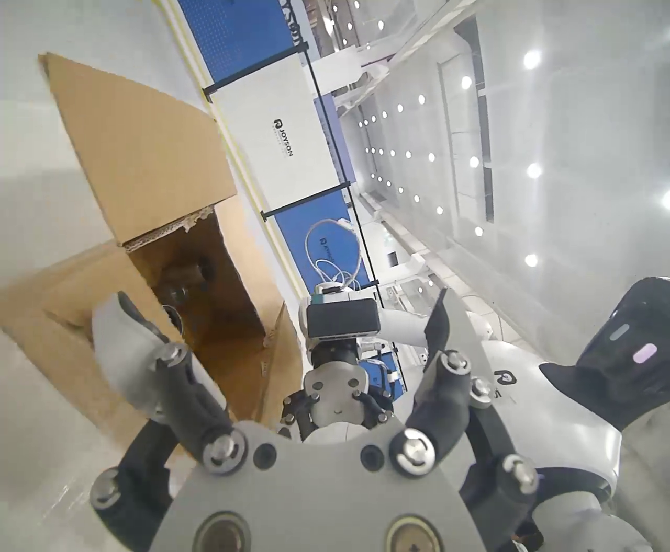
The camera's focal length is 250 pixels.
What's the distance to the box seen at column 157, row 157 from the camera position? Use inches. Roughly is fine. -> Approx. 8 inches.
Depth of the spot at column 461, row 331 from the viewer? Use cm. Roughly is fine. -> Approx. 10 centimetres.
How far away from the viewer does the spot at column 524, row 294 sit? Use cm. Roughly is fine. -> Approx. 521 centimetres.
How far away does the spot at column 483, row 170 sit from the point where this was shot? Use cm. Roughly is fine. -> Approx. 519 centimetres.
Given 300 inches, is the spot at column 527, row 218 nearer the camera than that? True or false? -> True.
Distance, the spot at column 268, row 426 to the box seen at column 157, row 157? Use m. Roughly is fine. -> Approx. 0.30 metres.
